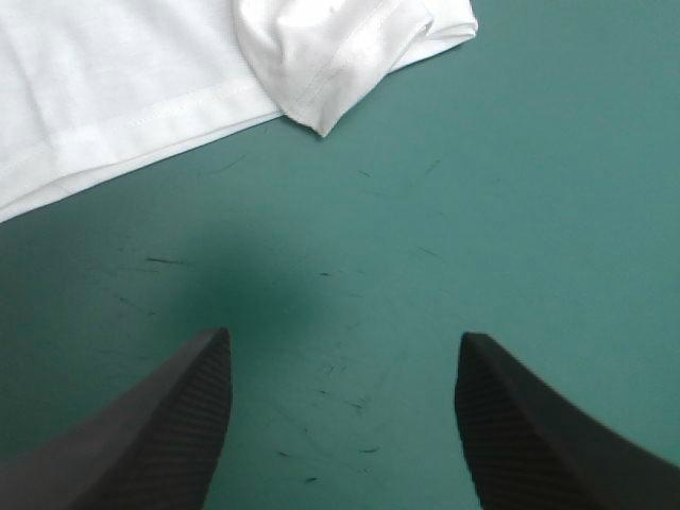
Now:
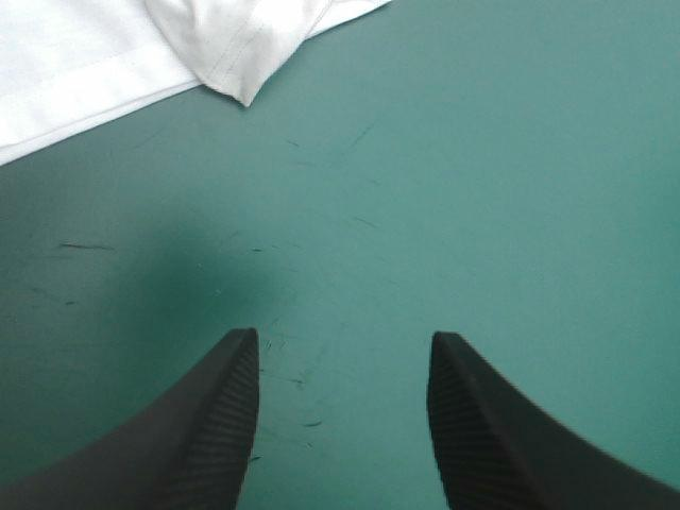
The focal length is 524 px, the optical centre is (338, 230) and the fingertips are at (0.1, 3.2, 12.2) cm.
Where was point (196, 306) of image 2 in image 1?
[264, 324]
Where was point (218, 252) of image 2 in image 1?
[287, 273]
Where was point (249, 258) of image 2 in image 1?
[316, 281]
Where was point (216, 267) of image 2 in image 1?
[285, 287]
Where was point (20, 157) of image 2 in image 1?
[117, 176]
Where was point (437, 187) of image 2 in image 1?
[501, 222]
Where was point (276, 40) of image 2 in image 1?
[357, 76]
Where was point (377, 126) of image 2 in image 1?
[447, 160]
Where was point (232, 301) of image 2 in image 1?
[298, 321]
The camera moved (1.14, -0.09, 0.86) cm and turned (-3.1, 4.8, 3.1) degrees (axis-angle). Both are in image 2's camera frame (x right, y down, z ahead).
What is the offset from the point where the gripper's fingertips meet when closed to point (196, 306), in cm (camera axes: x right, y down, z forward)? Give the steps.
Same point in image 1: (264, 324)
Lens distortion: small
Without the rotation = (264, 324) rotated by (3.1, -4.8, -3.1) degrees = (224, 301)
Parallax in x = 224 - 196 = 28 px
Pixels from centre = 224 - 338 = -114 px
Depth = (focal length * move right - pixels from centre * move ahead) / parallax = (524 * 1.14 - (-114) * 0.86) / 28 = (597.36 - (-98.04)) / 28 = 695.4 / 28 = 24.8 cm
Right of the camera = (x - centre x) * depth / focal length = (196 - 338) * 24.8 / 524 = -6.7 cm
Down from the camera = (y - centre y) * depth / focal length = (306 - 230) * 24.8 / 524 = 3.6 cm
From the fingertips = (right, down, depth) - fingertips = (-6.7, 3.6, 24.8) - (0.1, 3.2, 12.2) = (-6.8, 0.4, 12.6) cm
Between the fingers? no
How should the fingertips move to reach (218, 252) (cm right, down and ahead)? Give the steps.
Same point in image 1: (287, 273)
Lens distortion: small
Without the rotation = (287, 273) rotated by (3.1, -4.8, -3.1) degrees = (244, 249)
Parallax in x = 244 - 218 = 26 px
Pixels from centre = 244 - 338 = -94 px
Depth = (focal length * move right - pixels from centre * move ahead) / parallax = (524 * 1.14 - (-94) * 0.86) / 26 = (597.36 - (-80.84)) / 26 = 678.2 / 26 = 26.1 cm
Right of the camera = (x - centre x) * depth / focal length = (218 - 338) * 26.1 / 524 = -6.0 cm
Down from the camera = (y - centre y) * depth / focal length = (252 - 230) * 26.1 / 524 = 1.1 cm
From the fingertips = (right, down, depth) - fingertips = (-6.0, 1.1, 26.1) - (0.1, 3.2, 12.2) = (-6.1, -2.1, 13.9) cm
Between the fingers? no
